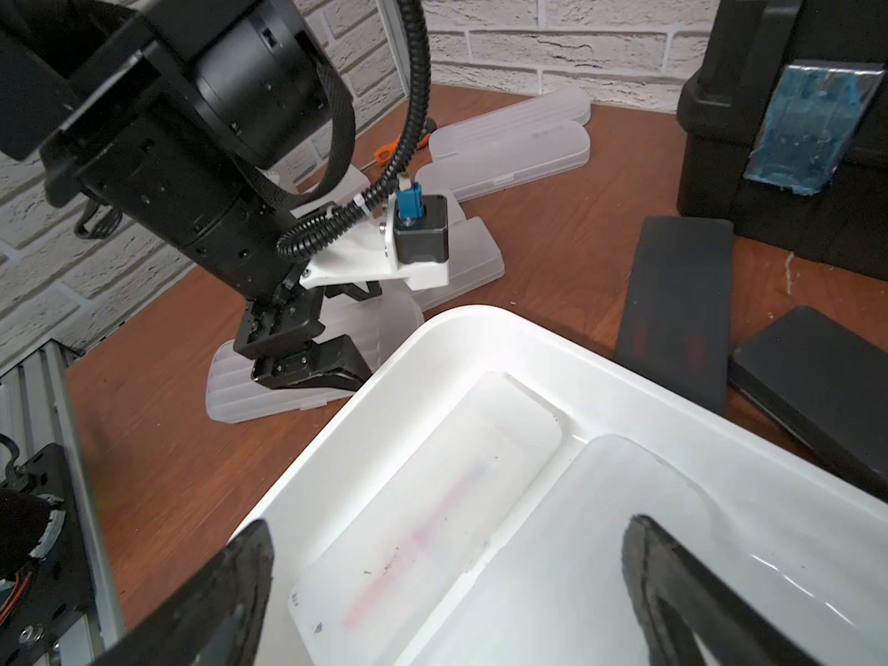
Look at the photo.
How far do I shift left or right to line up with the storage box at pixel [513, 328]?
right: 39mm
How far in the gripper's pointing direction does the storage box at pixel [513, 328] lie beyond the fingertips?
163mm
